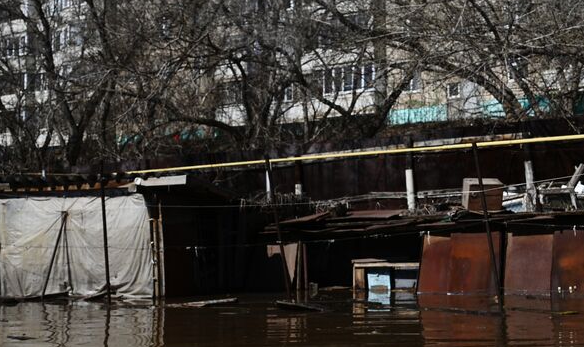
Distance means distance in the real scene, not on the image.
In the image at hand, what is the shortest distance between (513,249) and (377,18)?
1160 centimetres

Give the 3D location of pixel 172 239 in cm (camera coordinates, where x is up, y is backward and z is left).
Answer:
(-143, -1978, 251)

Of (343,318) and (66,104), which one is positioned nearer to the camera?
(343,318)

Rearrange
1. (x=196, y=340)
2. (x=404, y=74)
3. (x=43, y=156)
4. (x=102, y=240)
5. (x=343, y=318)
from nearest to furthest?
(x=196, y=340), (x=343, y=318), (x=102, y=240), (x=404, y=74), (x=43, y=156)

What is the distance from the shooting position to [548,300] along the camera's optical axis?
47.2ft

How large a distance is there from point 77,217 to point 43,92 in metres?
13.7

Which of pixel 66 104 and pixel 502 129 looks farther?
pixel 66 104

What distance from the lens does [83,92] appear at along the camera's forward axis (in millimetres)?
28135

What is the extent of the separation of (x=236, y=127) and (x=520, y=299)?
15.1 metres

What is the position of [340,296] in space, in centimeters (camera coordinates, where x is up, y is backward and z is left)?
(-253, -1837, -101)

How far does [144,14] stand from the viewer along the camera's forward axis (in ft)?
91.9

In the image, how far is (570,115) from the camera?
20793 mm

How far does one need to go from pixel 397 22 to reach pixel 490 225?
10305mm

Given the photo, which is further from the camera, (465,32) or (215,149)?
(215,149)

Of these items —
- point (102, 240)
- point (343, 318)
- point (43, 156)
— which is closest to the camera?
point (343, 318)

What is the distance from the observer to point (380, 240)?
1981 cm

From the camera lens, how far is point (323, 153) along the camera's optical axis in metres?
22.0

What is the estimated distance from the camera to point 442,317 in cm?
1246

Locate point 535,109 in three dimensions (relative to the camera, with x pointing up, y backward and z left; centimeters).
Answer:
(165, -2246, -623)

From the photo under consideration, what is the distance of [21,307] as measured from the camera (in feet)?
58.9

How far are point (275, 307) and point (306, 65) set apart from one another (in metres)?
14.6

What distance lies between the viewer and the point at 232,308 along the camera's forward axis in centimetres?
1609

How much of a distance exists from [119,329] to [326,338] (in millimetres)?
3537
